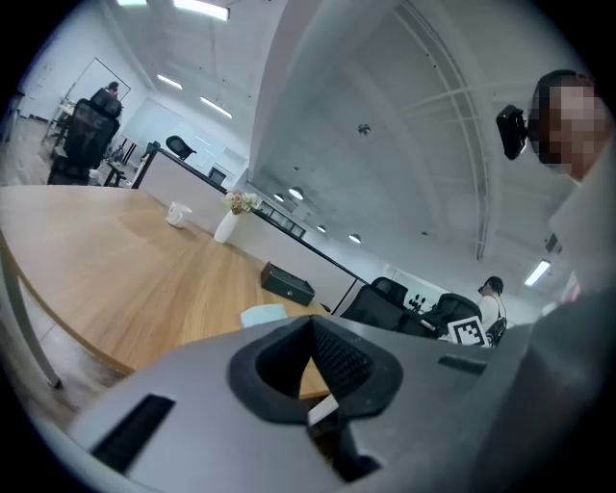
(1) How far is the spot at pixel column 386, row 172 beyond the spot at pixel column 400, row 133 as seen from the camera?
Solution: Close to 0.97 metres.
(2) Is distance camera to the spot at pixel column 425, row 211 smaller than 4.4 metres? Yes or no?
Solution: Yes.
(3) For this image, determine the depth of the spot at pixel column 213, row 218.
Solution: Depth: 0.73 metres.
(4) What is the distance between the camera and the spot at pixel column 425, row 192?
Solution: The depth is 2.54 metres.
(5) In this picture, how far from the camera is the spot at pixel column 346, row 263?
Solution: I'd say 6.47 metres.
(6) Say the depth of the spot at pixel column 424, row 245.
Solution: Roughly 3.90 metres from the viewpoint.
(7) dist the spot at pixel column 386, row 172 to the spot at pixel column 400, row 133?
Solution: About 1.02 metres apart.
